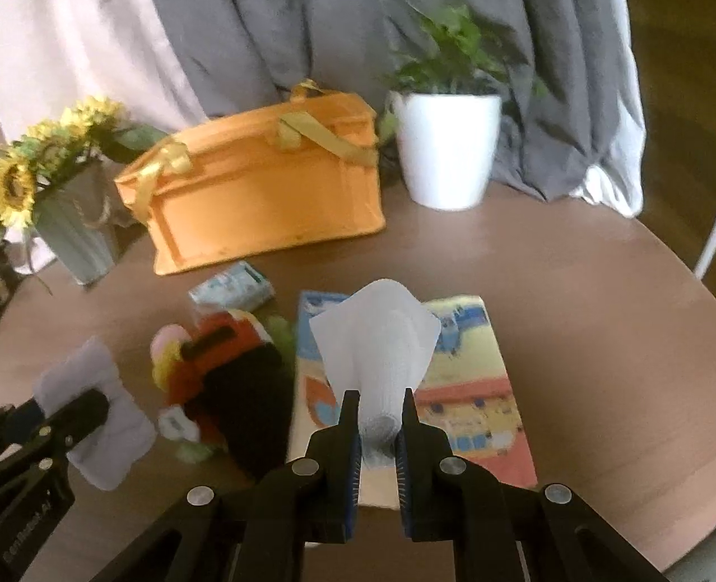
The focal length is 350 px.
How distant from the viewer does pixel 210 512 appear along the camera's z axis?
0.183 feet

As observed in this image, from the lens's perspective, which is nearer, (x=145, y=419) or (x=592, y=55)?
(x=145, y=419)

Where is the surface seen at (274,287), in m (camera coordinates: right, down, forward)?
(-0.083, -0.004, 0.337)

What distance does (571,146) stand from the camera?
1.217 ft

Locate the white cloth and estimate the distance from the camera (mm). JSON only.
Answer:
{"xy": [377, 343], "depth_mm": 124}

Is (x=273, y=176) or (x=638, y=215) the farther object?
(x=638, y=215)

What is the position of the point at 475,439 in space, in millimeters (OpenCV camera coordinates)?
(75, 95, 197)

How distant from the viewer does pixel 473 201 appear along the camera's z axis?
0.419 metres

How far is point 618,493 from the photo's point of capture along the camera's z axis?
147 millimetres

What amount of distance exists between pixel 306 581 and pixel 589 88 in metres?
0.559

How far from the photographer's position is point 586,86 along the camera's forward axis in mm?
303

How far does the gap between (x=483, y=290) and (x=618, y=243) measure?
222 mm

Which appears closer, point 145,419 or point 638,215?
point 145,419

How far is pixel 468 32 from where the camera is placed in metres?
0.267

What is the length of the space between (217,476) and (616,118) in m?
0.594

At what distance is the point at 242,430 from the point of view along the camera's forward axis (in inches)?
6.71

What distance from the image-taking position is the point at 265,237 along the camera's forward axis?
37.8 centimetres

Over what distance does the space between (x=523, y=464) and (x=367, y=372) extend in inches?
5.67
